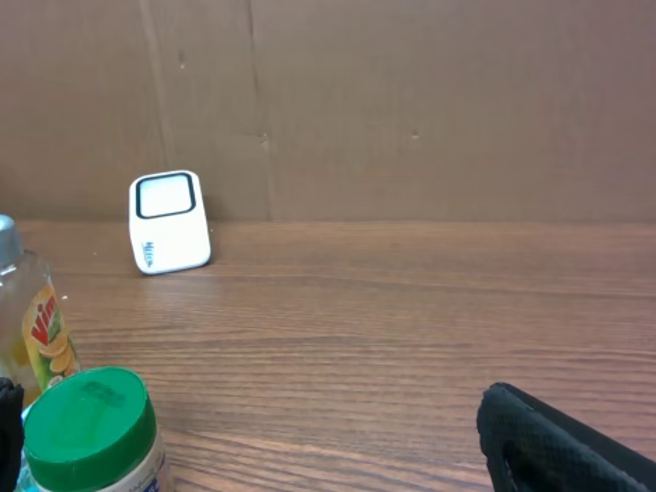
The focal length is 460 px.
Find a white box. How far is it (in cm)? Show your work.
Position in the image: (168, 222)
Edge pixels: (129, 228), (205, 215)
Span in pixels = sqrt((205 - 129)^2 + (228 - 215)^2) = 77 px
Actual span ≈ 8.9 cm
Distance from the camera = focal length * actual span / span in pixels = 460 * 8.9 / 77 = 53.2 cm
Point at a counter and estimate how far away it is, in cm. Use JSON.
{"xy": [405, 353], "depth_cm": 37.4}
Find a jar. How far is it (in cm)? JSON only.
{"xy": [93, 429], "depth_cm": 22.8}
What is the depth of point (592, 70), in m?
0.482
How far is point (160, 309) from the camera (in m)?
0.473
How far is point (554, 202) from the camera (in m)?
0.551
